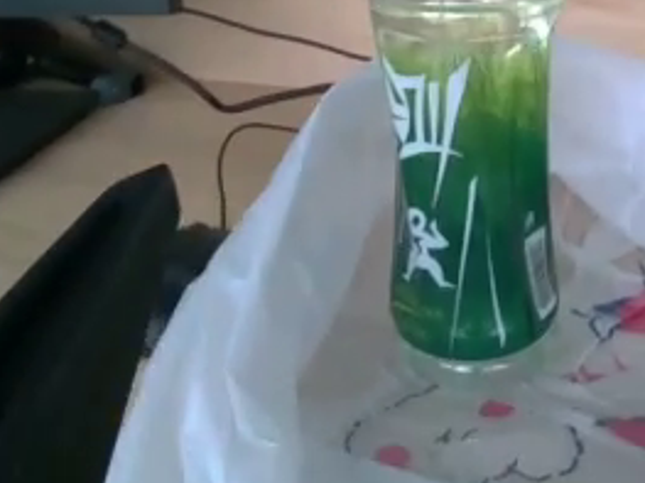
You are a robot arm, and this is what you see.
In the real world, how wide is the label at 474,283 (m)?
0.056
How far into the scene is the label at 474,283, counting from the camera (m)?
0.304
